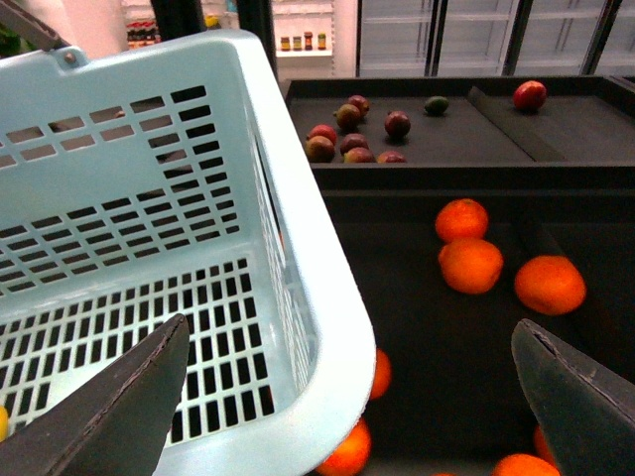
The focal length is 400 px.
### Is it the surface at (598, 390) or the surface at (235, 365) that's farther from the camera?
The surface at (235, 365).

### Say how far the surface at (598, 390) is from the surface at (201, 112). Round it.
29 centimeters.

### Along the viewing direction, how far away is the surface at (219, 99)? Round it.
29 centimeters.

